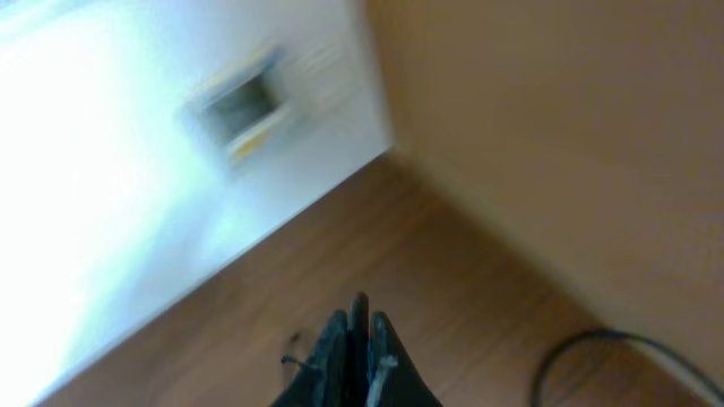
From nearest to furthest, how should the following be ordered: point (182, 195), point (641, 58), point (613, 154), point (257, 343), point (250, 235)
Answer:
1. point (641, 58)
2. point (613, 154)
3. point (182, 195)
4. point (257, 343)
5. point (250, 235)

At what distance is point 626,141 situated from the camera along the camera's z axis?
27.0 centimetres

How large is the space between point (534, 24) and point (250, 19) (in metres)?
0.269

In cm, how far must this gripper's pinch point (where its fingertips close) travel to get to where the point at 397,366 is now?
3.1

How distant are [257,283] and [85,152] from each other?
0.272m

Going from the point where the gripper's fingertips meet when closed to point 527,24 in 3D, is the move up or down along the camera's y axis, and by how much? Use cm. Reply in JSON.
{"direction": "up", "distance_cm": 17.4}

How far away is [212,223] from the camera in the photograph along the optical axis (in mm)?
497

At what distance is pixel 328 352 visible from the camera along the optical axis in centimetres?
7.0

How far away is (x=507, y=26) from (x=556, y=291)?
307mm

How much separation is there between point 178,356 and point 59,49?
1.265 feet

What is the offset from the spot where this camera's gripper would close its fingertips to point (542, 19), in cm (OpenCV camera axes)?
(13.7, -17.1, 17.8)

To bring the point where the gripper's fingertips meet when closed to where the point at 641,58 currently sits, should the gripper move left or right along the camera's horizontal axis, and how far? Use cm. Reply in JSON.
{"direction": "right", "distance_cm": 18.0}

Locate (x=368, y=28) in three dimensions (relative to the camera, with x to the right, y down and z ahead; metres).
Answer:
(0.012, -0.220, 0.464)

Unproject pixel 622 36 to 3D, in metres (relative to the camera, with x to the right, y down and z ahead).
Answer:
(0.169, -0.106, 0.233)

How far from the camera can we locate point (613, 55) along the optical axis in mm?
244

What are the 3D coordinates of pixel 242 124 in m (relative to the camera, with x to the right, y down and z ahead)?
(-0.136, -0.090, 0.427)

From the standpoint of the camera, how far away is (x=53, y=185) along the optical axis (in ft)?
1.161

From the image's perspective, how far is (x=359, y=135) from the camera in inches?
22.65

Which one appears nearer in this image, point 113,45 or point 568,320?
point 113,45

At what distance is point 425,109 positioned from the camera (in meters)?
0.472

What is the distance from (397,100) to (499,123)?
180 mm

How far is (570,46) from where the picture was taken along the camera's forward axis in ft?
0.871

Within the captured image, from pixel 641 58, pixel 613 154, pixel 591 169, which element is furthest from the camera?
pixel 591 169

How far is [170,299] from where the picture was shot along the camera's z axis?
529 millimetres

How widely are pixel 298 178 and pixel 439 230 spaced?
21.9 centimetres

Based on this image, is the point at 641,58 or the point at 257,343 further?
the point at 257,343

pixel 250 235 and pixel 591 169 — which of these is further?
pixel 250 235
